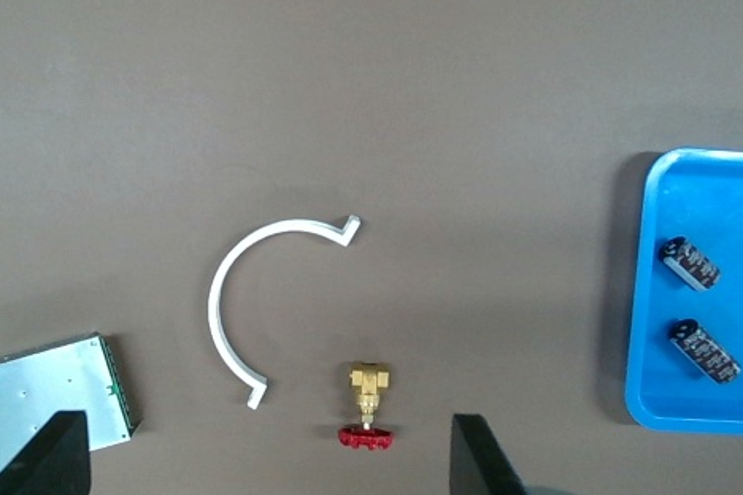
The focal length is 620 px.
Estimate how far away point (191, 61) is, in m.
0.56
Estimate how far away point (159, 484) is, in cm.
58.8
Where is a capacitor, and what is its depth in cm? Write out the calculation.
Location: (692, 264)
Edge pixels: (665, 241), (712, 285)
Apparent size = √((712 − 665)² + (285 − 241)²) = 64 px
Actual size ≈ 5.6 cm
Distance from the camera = focal length × actual size / apparent size = 620 × 5.6 / 64 = 54.2 cm
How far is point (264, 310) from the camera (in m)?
0.58
